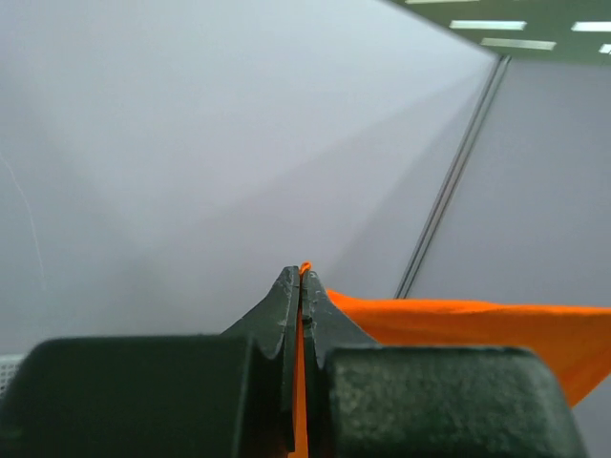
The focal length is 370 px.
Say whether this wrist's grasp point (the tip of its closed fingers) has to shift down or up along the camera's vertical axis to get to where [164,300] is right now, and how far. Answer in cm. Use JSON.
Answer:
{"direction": "down", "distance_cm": 13.4}

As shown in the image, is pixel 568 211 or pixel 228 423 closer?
pixel 228 423

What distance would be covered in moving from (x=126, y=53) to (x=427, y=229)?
0.900 m

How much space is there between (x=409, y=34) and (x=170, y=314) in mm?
839

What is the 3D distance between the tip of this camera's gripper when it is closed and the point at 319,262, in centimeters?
86.3

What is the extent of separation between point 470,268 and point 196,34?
879mm

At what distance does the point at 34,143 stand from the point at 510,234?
3.419 ft

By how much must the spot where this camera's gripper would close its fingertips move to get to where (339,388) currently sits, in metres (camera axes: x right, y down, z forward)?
(0.005, -0.004, -0.114)

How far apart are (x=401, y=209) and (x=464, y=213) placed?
18.4 centimetres

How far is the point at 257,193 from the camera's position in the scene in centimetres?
82.8

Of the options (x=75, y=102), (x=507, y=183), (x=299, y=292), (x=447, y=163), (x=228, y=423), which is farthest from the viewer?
(x=447, y=163)

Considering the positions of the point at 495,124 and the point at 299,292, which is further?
the point at 495,124

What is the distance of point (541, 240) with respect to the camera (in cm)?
88.8

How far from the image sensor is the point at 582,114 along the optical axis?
84.3 cm

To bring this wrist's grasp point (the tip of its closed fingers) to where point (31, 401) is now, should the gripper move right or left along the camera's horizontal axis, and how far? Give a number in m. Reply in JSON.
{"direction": "left", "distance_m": 0.021}

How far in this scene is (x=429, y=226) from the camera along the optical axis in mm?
1136

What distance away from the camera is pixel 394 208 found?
3.436ft

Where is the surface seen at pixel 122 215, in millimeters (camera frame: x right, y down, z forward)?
(-356, -34, 716)

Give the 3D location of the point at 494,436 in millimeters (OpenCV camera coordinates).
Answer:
(15, 16, 30)

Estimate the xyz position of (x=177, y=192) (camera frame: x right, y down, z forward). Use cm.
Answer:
(-26.0, -8.1, 74.4)

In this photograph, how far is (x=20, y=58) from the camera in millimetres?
546

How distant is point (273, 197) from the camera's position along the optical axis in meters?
0.851

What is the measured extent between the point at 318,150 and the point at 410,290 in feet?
1.977

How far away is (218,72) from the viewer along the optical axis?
2.231ft

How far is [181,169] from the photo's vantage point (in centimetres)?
72.8

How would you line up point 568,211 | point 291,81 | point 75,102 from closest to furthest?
point 75,102 < point 291,81 < point 568,211

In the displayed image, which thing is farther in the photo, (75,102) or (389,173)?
(389,173)
